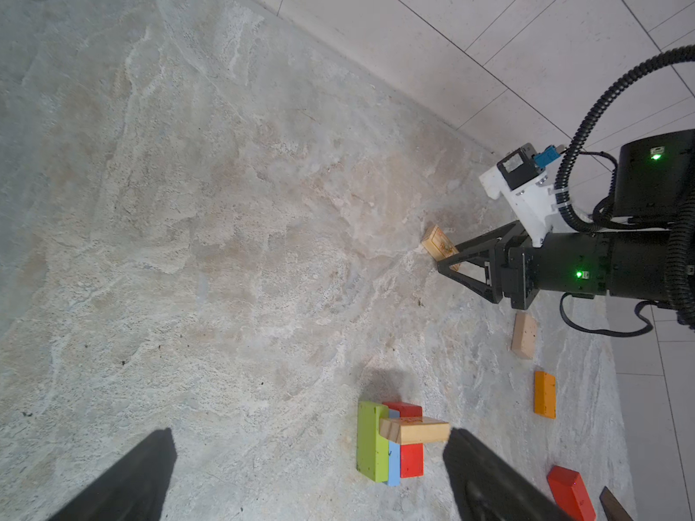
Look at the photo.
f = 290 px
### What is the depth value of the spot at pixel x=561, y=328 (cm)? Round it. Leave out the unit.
55

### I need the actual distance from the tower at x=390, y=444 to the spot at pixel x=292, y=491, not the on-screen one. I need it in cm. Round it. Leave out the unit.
10

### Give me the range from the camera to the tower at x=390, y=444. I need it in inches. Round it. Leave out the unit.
11

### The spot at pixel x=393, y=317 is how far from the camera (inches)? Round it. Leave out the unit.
14

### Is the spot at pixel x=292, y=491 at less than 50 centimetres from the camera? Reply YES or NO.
YES

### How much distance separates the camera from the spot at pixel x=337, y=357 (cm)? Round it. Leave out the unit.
30

